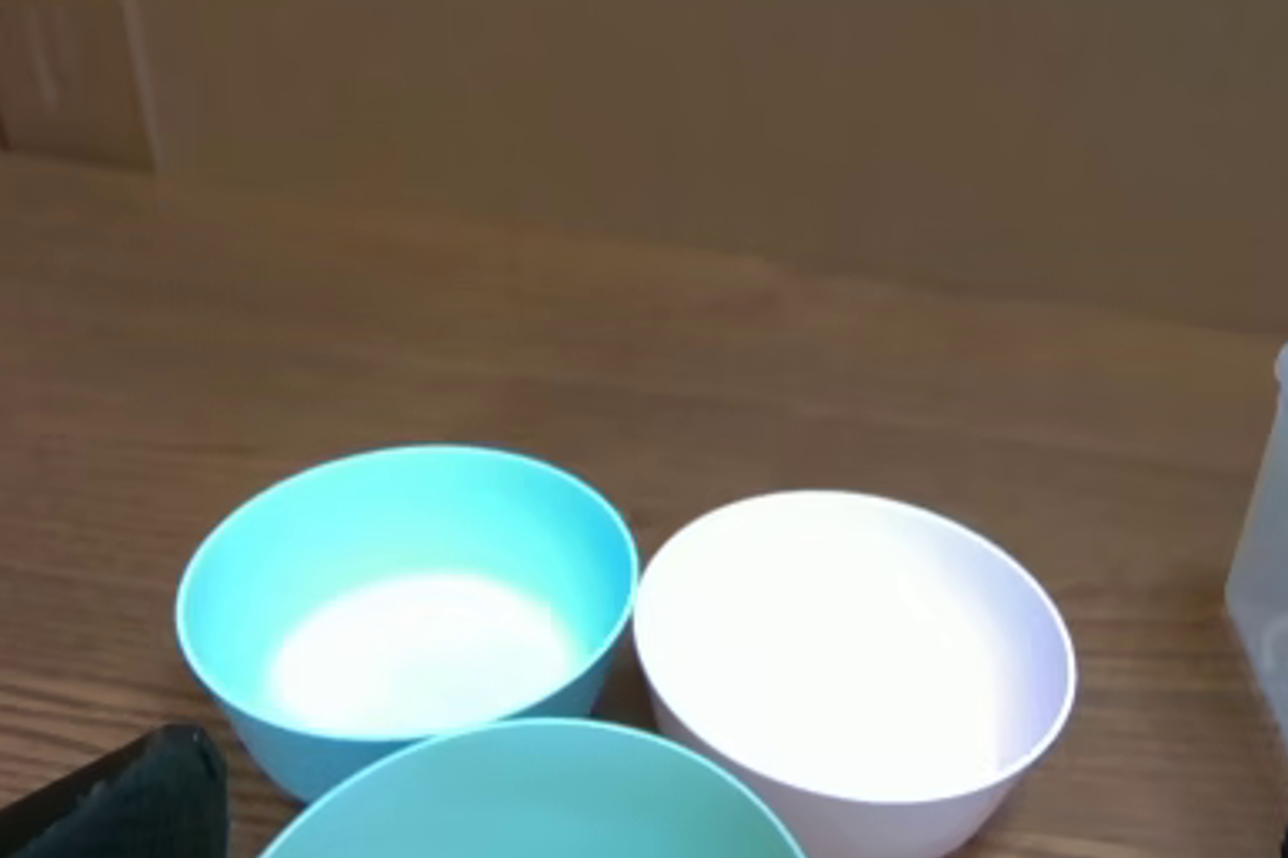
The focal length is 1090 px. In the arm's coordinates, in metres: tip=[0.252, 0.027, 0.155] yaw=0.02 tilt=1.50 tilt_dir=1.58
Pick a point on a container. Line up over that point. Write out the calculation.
Container: pixel (855, 659)
Going straight down, the gripper lands: below the image
Gap right in the image ≈ 0.048 m
Gap up in the image ≈ 0.189 m
Image right, in the arm's axes = (cos(yaw), sin(yaw)) = (cos(0.02), sin(0.02)) = (1.000, 0.020)
Image up, in the arm's axes = (-sin(yaw), cos(yaw)) = (-0.020, 1.000)
Move = gap right * image right + gap up * image up = 0.048 * (1.000, 0.020) + 0.189 * (-0.020, 1.000) = (0.044, 0.190) m
New position = tip + move = (0.252, 0.027) + (0.044, 0.190) = (0.296, 0.217) m
Distance to move = sqrt(0.044^2 + 0.190^2) = 0.195 m
Lined up already (within 0.02 m)? 0.195 >= 0.02, so no
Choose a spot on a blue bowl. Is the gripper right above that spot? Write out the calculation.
Blue bowl: pixel (405, 592)
Going straight down, the gripper lands: below the image
Gap right in the image ≈ -0.097 m
Gap up in the image ≈ 0.204 m
Image right, in the arm's axes = (cos(yaw), sin(yaw)) = (cos(0.02), sin(0.02)) = (1.000, 0.020)
Image up, in the arm's axes = (-sin(yaw), cos(yaw)) = (-0.020, 1.000)
Move = gap right * image right + gap up * image up = -0.097 * (1.000, 0.020) + 0.204 * (-0.020, 1.000) = (-0.101, 0.202) m
New position = tip + move = (0.252, 0.027) + (-0.101, 0.202) = (0.151, 0.229) m
Distance to move = sqrt((-0.101)^2 + 0.202^2) = 0.226 m
Lined up (within 0.02 m)? 0.226 >= 0.02, so no
